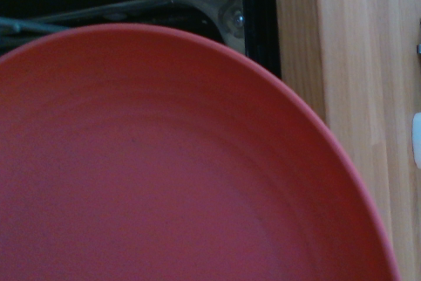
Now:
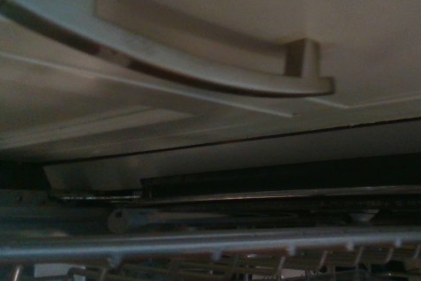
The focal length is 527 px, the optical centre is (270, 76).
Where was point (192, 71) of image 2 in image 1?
out of view
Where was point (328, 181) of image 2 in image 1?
out of view
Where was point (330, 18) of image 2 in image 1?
out of view
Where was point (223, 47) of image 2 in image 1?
out of view
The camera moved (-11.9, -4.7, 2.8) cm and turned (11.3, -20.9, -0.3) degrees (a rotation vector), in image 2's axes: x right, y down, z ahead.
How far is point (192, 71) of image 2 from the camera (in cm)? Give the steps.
Same point in image 1: out of view, so can't triangulate
Estimated depth ≈ 16.5 cm
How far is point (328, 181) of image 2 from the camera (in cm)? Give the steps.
Same point in image 1: out of view, so can't triangulate
Estimated depth ≈ 45.6 cm
